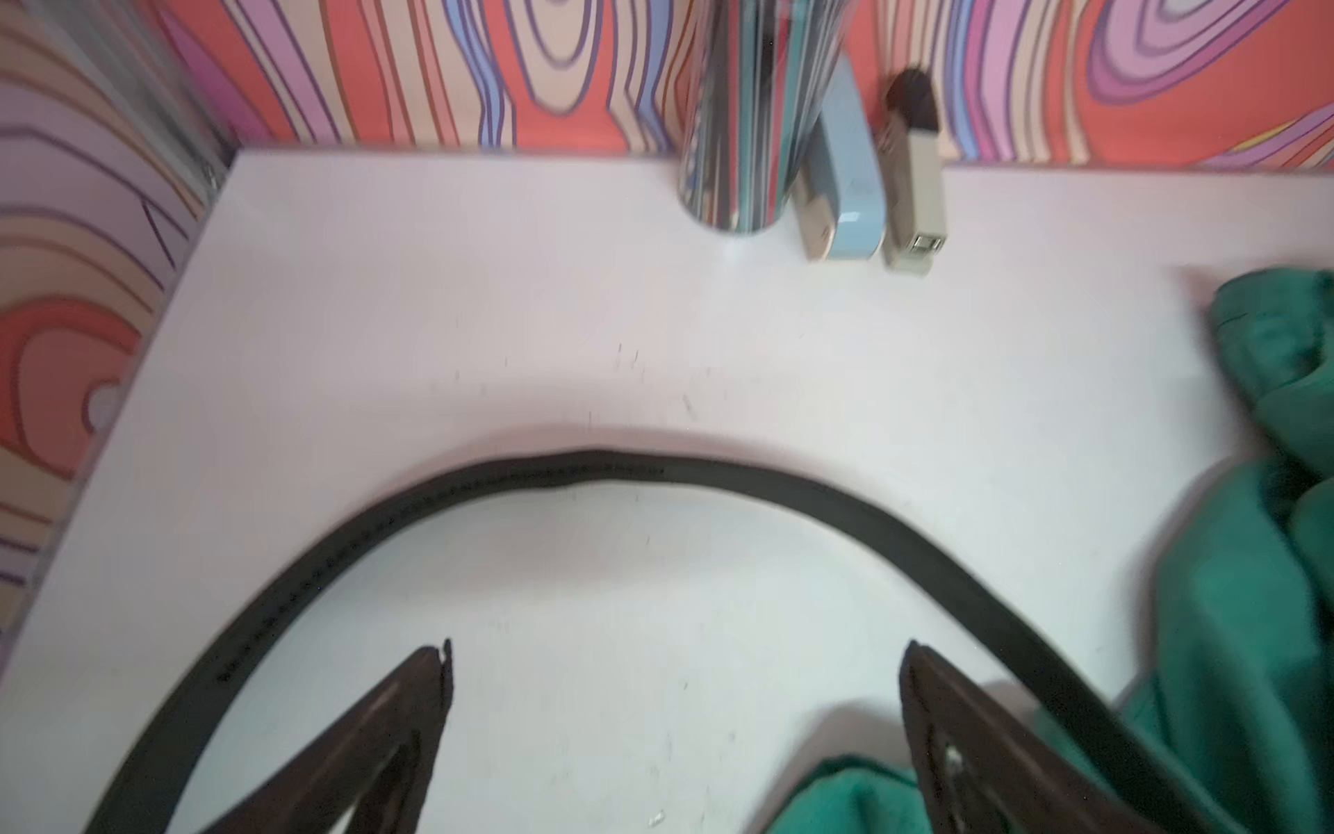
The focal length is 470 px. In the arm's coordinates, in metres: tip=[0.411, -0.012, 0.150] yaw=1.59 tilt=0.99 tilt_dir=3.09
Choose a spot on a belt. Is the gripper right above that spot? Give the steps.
Belt: at (578, 465)
Where the gripper would land: (638, 687)
Error right in the image ≈ -0.035 m
Error up in the image ≈ 0.099 m
Image right, in the arm's axes = (cos(yaw), sin(yaw)) = (cos(1.59), sin(1.59)) = (-0.019, 1.000)
Image up, in the arm's axes = (-sin(yaw), cos(yaw)) = (-1.000, -0.019)
Move = error right * image right + error up * image up = -0.035 * (-0.019, 1.000) + 0.099 * (-1.000, -0.019) = (-0.098, -0.037) m
New position = tip + move = (0.411, -0.012) + (-0.098, -0.037) = (0.313, -0.049) m
Length of the move = sqrt((-0.098)^2 + (-0.037)^2) = 0.105 m
Lined up (within 0.02 m)? 0.105 >= 0.02, so no
